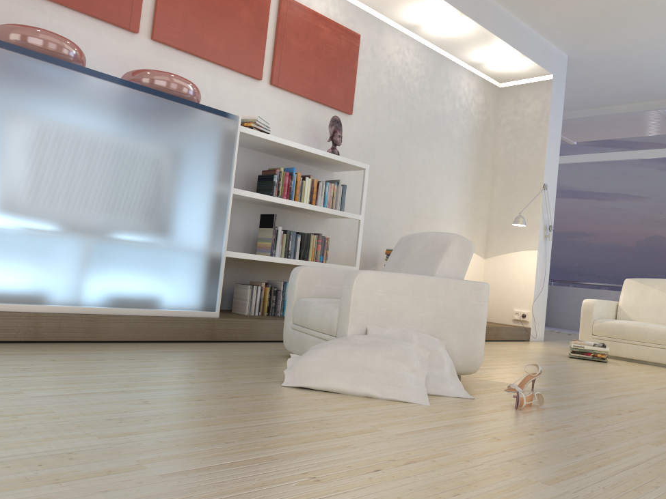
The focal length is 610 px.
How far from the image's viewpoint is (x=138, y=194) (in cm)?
369

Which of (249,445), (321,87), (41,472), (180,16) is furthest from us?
(321,87)

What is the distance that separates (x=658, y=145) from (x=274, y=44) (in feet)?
38.2

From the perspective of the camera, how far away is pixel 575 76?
8247mm

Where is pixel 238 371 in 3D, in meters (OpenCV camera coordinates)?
(-0.47, 0.61, 3.04)

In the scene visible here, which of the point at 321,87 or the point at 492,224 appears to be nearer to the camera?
the point at 321,87

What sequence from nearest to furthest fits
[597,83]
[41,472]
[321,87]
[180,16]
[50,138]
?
[41,472]
[50,138]
[180,16]
[321,87]
[597,83]

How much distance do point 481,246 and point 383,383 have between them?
206 inches

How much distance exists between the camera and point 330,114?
5722 millimetres

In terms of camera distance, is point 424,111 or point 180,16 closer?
point 180,16

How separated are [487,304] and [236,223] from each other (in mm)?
2378

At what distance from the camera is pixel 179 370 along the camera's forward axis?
2.91 metres

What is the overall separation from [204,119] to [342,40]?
2.28 meters

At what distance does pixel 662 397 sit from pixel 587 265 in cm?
1033

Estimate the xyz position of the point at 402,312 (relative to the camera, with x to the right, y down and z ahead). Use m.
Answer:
(0.36, 0.33, 3.14)

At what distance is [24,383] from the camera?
2307mm

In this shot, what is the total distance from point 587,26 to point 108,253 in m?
5.78

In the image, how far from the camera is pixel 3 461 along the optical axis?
1.46m

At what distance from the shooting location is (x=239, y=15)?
491cm

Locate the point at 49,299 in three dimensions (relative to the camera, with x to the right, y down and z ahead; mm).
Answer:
(-1560, 275, 3349)

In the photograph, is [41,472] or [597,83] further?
[597,83]

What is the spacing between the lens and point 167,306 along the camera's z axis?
3.86 metres

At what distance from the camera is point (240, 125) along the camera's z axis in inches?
165
